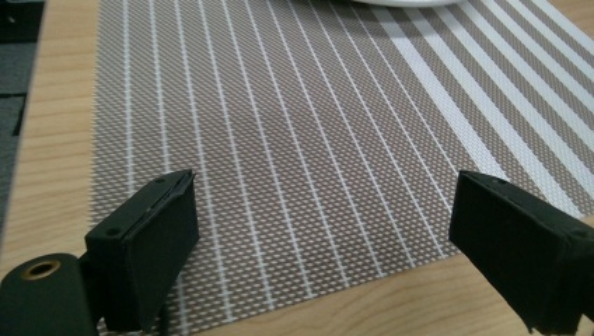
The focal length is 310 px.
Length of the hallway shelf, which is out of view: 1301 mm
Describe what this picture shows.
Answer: Two black gripper fingers reach over a brown and white striped woven placemat on a light wooden surface, with the edge of a white object at the top.
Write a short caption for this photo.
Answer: Gripper above a striped placemat
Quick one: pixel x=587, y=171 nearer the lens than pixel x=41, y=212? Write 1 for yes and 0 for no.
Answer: 0
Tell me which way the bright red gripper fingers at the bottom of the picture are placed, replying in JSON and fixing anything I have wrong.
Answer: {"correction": "The gripper fingers are black, not bright red.", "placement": "one on the left and one on the right"}
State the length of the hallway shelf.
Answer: The hallway shelf is 1301 mm long.
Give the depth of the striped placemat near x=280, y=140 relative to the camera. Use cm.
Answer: The camera sees the striped placemat near x=280, y=140 at a depth of 12.7 centimetres.
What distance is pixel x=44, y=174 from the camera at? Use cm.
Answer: Pixel x=44, y=174 has a depth from the camera of 10.6 centimetres.
